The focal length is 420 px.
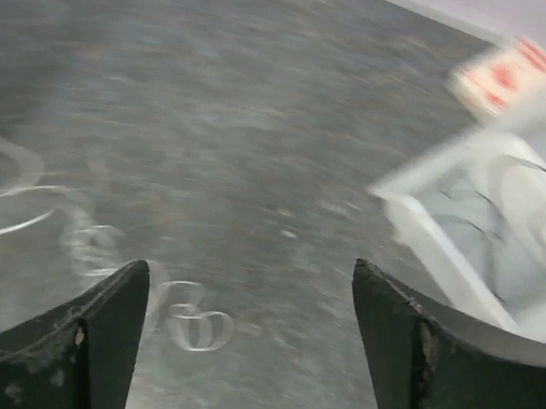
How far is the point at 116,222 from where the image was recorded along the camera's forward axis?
449 millimetres

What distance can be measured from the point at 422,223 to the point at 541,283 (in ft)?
0.52

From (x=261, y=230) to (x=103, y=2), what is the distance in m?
0.39

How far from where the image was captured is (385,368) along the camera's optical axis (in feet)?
0.38

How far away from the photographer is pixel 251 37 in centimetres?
54.6

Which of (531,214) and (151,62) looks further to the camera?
(151,62)

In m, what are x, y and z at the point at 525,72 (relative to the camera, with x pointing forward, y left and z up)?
(0.493, -0.287, 0.150)

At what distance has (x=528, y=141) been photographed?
1.590 feet

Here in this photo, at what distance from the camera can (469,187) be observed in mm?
457

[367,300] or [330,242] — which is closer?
[367,300]

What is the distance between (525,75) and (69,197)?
532mm

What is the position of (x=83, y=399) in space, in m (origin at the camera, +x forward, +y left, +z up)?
(0.091, 0.043, -0.044)

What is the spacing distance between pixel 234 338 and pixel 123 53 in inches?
15.03

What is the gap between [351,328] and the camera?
41.0cm

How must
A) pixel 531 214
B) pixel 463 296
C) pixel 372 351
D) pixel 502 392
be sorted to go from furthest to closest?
pixel 531 214 → pixel 463 296 → pixel 372 351 → pixel 502 392

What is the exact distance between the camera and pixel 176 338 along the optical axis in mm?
404

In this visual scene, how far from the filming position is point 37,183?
465mm

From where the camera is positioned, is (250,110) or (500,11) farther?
(500,11)

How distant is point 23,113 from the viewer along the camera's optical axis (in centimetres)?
50.1

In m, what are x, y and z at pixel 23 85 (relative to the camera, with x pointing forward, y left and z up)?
(0.516, 0.313, 0.149)

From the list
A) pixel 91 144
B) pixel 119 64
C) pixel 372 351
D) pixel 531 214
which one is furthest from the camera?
pixel 119 64

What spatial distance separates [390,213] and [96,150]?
0.34 metres

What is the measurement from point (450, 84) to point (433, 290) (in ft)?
0.84
